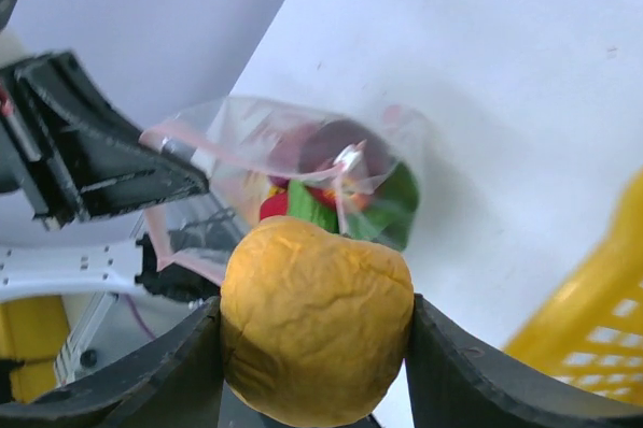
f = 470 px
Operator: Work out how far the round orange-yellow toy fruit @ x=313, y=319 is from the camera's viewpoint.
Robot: 12 cm or so.
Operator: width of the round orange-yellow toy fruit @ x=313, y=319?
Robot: 5 cm
